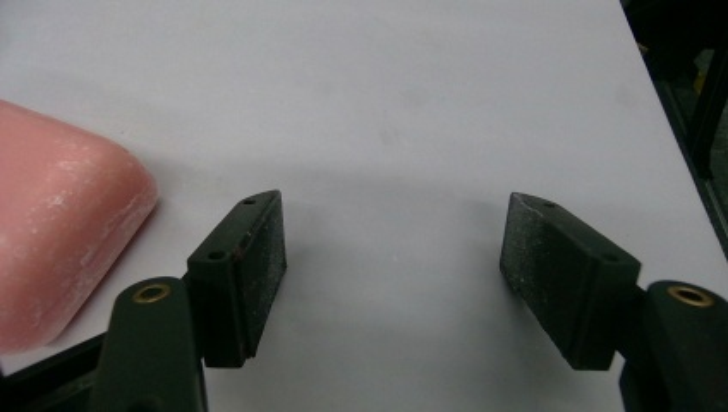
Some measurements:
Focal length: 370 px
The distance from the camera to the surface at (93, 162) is 9 cm.
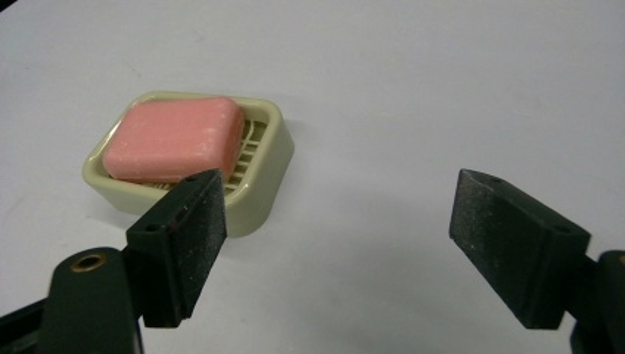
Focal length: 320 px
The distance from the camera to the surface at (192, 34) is 33 cm.
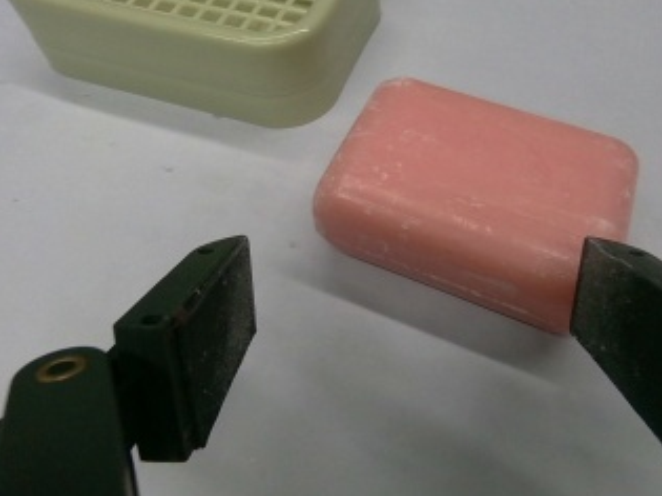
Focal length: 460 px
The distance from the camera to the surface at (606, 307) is 8 cm.
